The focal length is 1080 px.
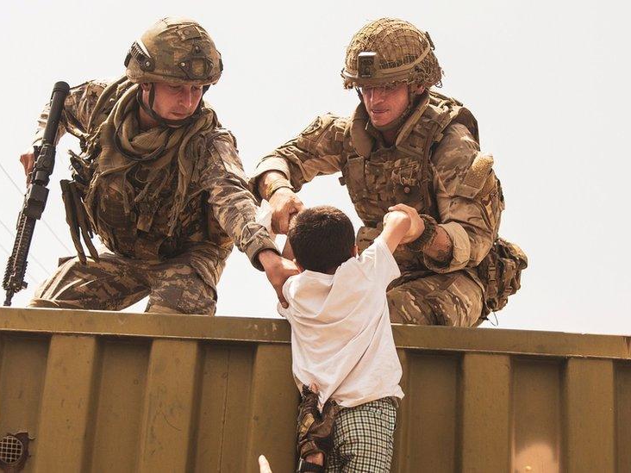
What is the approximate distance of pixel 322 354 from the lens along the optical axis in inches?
126

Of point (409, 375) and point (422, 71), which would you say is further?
point (422, 71)

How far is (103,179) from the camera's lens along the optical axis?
4.71m

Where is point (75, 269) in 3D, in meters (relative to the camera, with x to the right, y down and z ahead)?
(-1.09, 0.15, 4.90)

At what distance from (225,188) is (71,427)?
4.67 ft

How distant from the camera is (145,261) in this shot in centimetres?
496

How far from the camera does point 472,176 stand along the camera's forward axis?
4.49 metres

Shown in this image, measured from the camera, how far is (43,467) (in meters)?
3.29

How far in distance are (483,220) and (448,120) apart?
1.71 ft

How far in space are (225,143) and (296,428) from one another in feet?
5.85

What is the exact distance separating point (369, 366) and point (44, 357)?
1.07 meters

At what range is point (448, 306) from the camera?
457cm

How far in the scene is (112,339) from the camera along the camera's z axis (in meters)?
3.43

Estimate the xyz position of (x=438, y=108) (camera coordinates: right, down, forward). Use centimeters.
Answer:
(55, -58, 488)

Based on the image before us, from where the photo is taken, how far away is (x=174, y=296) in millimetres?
4559

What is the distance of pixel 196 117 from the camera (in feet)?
15.5

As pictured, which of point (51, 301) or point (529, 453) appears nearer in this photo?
point (529, 453)

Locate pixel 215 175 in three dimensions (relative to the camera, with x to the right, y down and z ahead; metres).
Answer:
(-0.42, -0.26, 4.55)

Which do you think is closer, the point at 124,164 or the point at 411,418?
the point at 411,418

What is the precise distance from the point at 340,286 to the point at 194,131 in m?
1.66

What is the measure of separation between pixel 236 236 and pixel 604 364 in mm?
1526
